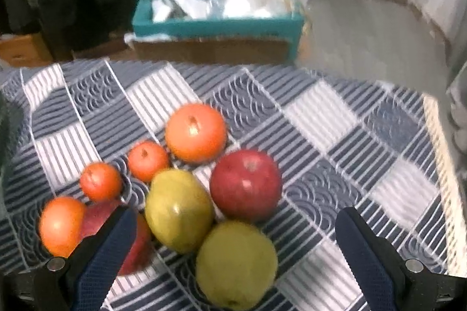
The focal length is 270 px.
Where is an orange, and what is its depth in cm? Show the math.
Location: (196, 130)
Endpoints: (165, 133), (227, 133)
Span in the image = 227 - 165 = 62 px
Real span ≈ 6.4 cm
Distance from the camera = focal length × real span / span in the image = 270 × 6.4 / 62 = 27.9 cm
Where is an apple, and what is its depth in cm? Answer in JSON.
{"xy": [246, 177], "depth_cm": 22.8}
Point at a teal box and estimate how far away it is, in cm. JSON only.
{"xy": [287, 28], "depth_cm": 49.0}
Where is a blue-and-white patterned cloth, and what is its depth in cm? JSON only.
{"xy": [344, 142], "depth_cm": 31.2}
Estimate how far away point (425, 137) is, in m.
0.294
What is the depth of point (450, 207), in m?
0.236
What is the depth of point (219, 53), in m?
0.535
